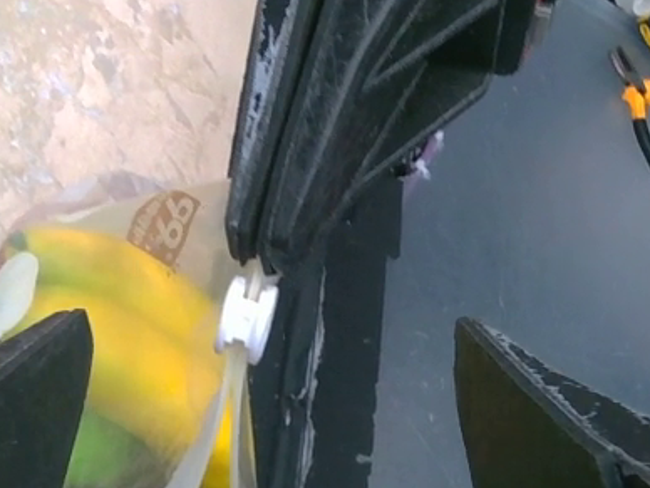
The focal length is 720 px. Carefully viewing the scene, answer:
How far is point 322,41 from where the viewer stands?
12.9cm

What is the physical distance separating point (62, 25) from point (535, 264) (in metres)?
0.411

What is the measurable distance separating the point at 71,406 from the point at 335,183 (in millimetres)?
66

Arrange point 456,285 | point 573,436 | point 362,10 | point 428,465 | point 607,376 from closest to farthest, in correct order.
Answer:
point 573,436 < point 362,10 < point 428,465 < point 456,285 < point 607,376

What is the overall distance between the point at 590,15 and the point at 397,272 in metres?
0.440

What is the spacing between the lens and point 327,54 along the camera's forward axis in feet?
0.423

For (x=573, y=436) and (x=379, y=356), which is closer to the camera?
(x=573, y=436)

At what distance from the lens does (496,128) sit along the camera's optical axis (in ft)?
2.104

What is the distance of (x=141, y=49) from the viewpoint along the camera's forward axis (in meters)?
0.481

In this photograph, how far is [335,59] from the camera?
0.129 meters

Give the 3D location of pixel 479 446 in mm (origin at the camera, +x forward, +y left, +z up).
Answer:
(126, -26, -35)

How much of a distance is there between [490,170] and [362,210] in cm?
14.8

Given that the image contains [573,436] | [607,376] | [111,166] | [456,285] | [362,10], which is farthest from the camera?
[607,376]

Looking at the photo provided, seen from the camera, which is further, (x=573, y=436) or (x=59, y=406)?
(x=59, y=406)

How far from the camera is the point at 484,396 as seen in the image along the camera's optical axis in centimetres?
12.2

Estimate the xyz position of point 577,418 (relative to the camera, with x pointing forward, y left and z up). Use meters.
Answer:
(0.093, -0.032, -0.022)

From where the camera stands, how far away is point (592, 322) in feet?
2.065

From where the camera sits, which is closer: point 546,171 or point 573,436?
point 573,436

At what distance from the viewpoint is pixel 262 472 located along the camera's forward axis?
434mm

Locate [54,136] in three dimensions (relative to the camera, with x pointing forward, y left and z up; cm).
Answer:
(43.0, 16.4, 6.5)

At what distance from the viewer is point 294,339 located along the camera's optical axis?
1.539 ft

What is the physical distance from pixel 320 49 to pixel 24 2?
387 mm

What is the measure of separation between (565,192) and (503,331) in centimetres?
17.0
